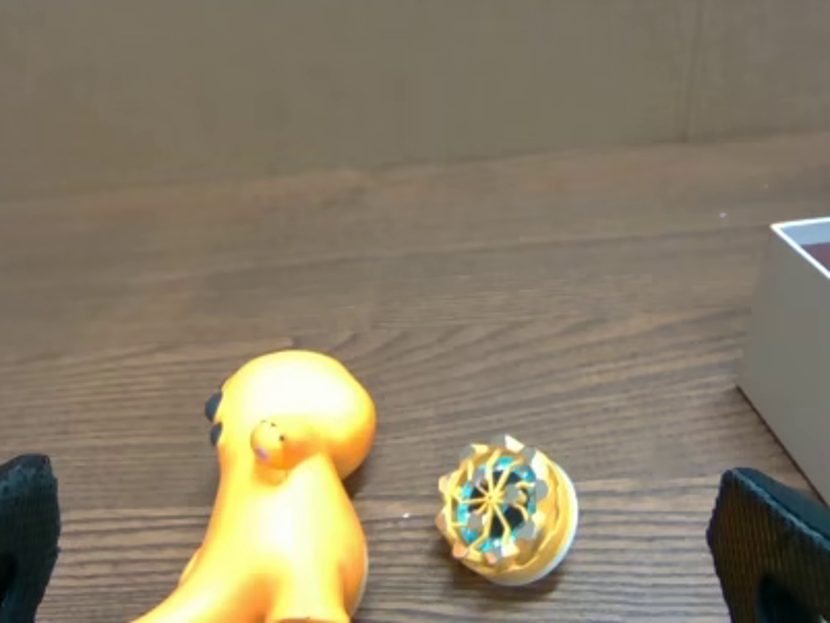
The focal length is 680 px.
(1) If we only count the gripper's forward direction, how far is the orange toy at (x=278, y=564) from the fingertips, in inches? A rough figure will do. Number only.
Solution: 3
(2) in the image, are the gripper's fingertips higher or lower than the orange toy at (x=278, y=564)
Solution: higher
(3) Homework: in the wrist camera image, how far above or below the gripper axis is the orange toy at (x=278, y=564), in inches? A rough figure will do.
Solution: down 4
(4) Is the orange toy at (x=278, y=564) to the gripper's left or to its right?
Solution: left
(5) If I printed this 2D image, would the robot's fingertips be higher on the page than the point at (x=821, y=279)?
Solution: no
